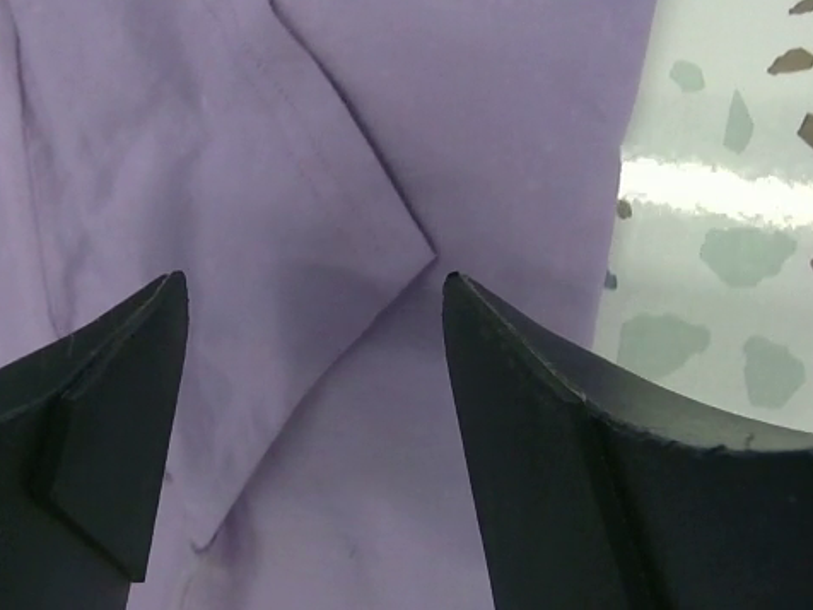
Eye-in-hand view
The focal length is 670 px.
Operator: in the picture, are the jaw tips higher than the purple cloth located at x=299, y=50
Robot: no
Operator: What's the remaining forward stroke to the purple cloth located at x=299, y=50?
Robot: 7.4 cm
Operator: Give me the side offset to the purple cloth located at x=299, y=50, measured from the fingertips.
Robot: left 0.4 cm
